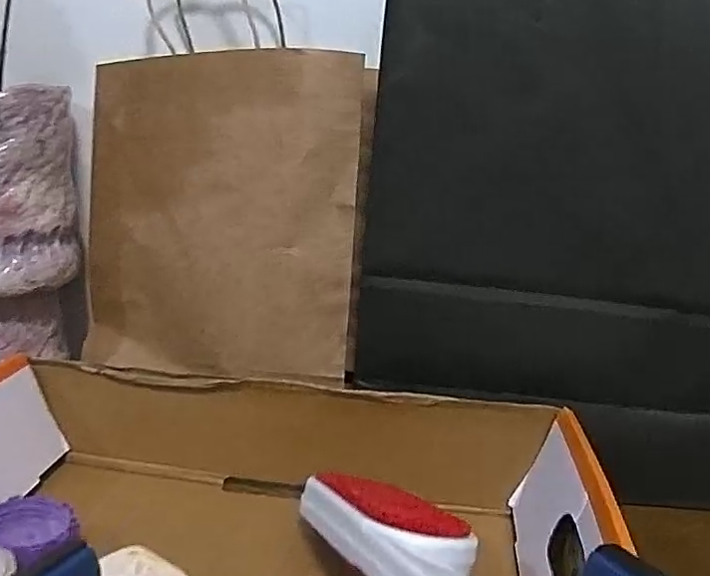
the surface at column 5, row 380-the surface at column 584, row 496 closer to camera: the surface at column 584, row 496
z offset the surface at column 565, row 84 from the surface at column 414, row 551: 142 mm
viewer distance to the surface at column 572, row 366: 426 mm
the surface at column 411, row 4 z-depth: 410 mm
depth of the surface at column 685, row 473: 424 mm
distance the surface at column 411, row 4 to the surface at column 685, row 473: 330 mm
